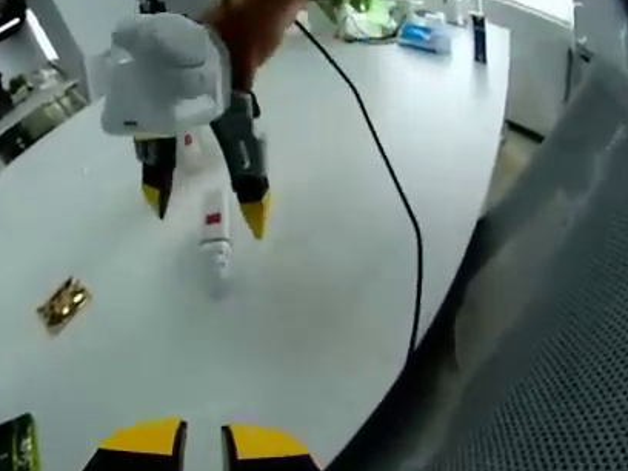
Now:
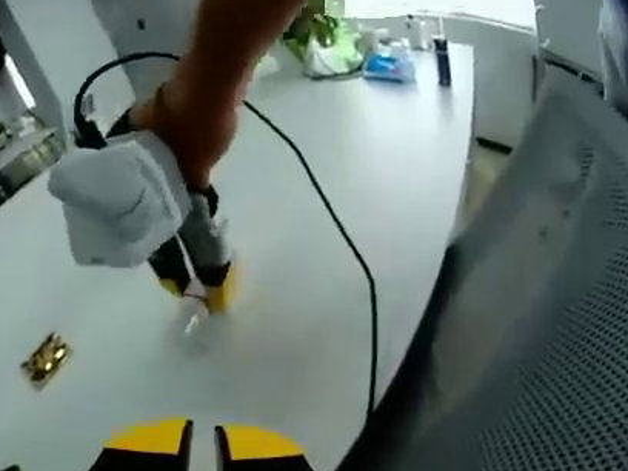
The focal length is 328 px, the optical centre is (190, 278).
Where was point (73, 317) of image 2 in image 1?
[93, 261]
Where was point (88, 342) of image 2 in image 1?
[107, 287]
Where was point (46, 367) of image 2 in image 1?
[64, 311]
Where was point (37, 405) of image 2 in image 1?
[53, 351]
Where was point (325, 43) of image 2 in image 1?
[359, 8]
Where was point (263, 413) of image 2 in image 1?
[286, 367]
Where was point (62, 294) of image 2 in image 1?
[82, 239]
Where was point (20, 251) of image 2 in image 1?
[40, 197]
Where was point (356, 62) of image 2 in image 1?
[390, 28]
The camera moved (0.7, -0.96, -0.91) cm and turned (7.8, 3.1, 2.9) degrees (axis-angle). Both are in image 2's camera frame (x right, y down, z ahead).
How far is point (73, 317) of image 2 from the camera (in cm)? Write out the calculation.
Match in image 1: (93, 261)
Lens distortion: too large to triangulate
Depth by eye ≈ 39.3 cm
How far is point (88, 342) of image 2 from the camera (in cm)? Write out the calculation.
Match in image 1: (107, 287)
Lens distortion: small
With the camera's turn undone = (107, 287) rotated by (-7.8, -3.1, -2.9) degrees = (88, 337)
Shift in y = 337 - 342 = -5 px, too small to triangulate
Depth by eye ≈ 35.0 cm
